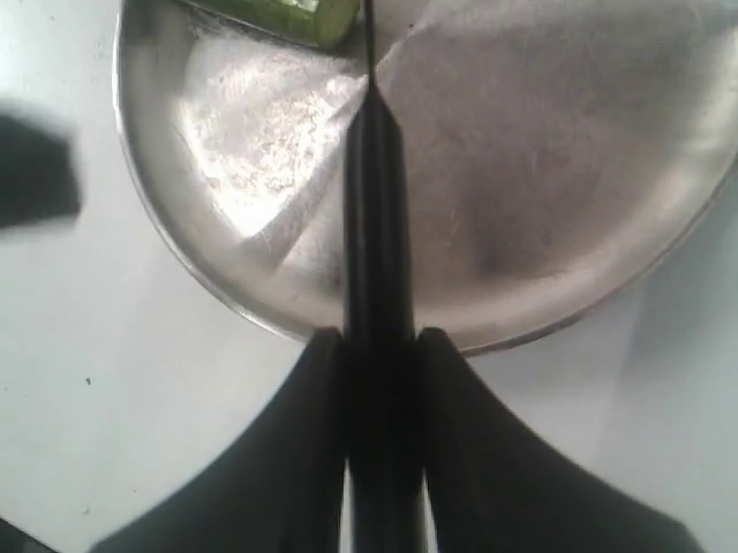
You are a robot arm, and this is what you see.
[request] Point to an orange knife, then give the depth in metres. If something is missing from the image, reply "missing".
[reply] missing
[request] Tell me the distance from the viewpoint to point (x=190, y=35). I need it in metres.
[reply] roughly 0.246 m
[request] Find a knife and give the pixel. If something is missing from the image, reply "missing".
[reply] (x=371, y=207)
